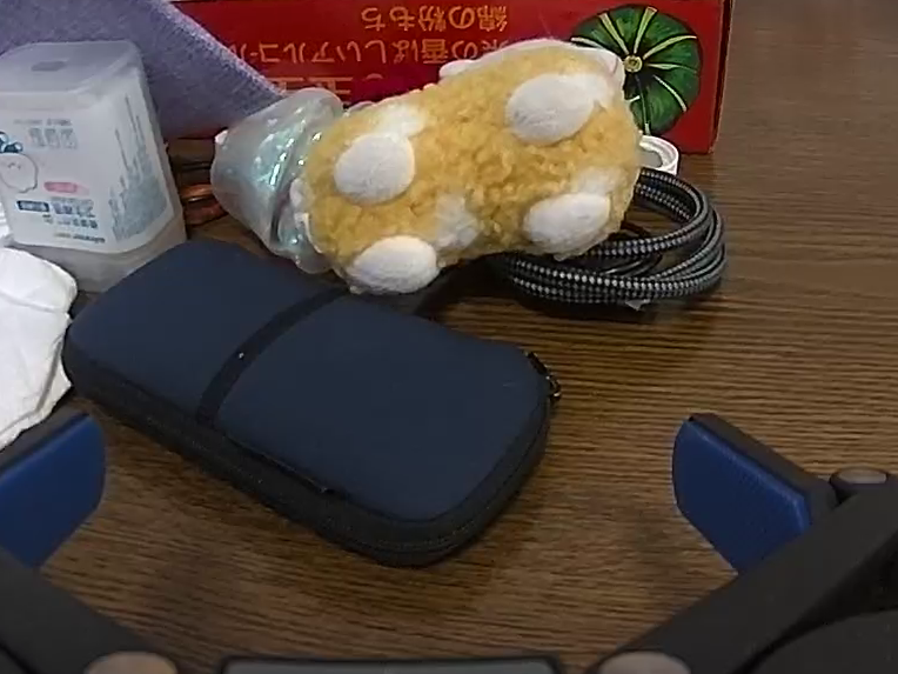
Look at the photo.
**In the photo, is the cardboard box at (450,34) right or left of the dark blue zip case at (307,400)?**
right

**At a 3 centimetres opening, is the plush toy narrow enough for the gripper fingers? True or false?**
False

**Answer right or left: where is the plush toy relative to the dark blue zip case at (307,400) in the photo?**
right

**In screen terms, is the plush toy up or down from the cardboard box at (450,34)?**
down

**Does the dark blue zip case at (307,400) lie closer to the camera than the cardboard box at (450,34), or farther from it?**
closer

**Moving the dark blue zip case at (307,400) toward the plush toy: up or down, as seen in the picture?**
up

